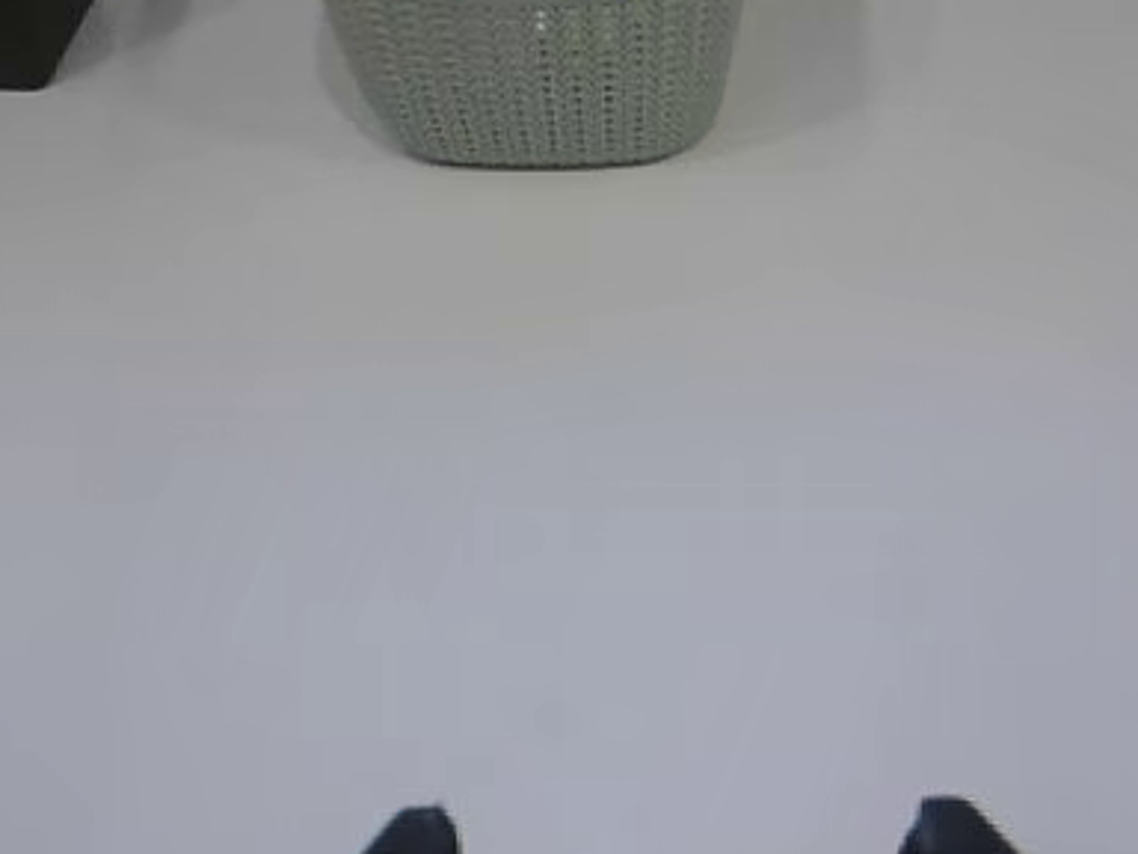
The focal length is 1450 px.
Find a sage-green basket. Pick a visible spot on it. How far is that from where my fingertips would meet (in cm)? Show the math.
Where the fingertips would meet: at (674, 845), depth ≈ 12.1 cm
Sage-green basket: at (493, 63), depth ≈ 48.6 cm
Forward = object depth - fingertip depth = 48.6 - 12.1 = 36.5 cm
Right of the fingertips ≈ -6.4 cm
Down from the fingertips ≈ -18.4 cm
Distance = √(forward² + right² + down²) = √(36.5² + (-6.4)² + (-18.4)²) = 41.4 cm
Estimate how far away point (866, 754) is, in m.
0.379
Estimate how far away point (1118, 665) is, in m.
0.395
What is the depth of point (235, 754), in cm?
38.0
